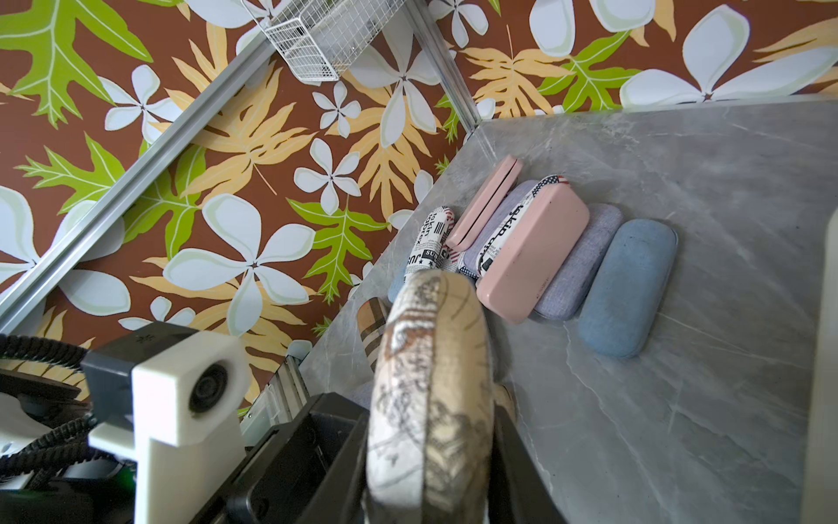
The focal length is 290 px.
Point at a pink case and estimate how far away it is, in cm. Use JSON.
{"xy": [534, 253], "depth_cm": 35.1}
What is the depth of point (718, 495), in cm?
23.2
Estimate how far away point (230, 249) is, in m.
0.561
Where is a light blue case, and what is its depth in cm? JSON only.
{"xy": [630, 282], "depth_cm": 32.1}
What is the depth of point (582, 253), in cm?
36.5
